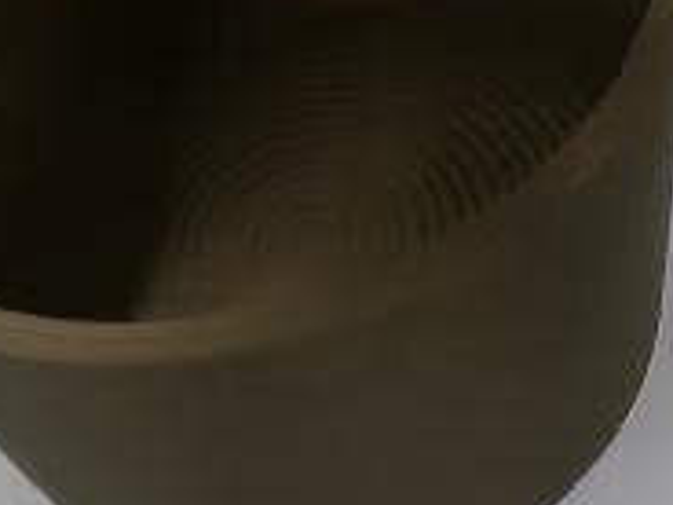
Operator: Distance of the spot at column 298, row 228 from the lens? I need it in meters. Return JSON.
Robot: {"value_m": 0.295}
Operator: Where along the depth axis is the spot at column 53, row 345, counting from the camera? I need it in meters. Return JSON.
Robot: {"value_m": 0.168}
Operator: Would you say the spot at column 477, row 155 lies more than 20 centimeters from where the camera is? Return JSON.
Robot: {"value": true}
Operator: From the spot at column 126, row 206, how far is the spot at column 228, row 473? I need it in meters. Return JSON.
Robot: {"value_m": 0.124}
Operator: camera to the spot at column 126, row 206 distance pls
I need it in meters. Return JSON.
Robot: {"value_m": 0.304}
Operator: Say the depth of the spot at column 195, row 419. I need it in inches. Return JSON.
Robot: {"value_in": 7.1}
